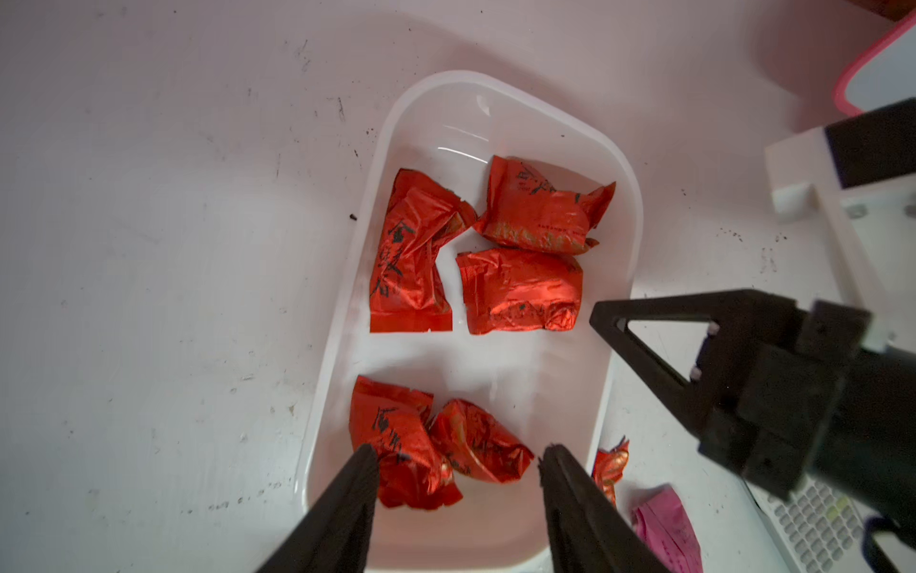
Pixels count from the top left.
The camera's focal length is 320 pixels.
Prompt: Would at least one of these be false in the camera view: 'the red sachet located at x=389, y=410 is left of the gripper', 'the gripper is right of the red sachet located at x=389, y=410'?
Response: No

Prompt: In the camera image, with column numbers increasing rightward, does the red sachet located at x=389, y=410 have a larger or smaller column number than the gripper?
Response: Smaller

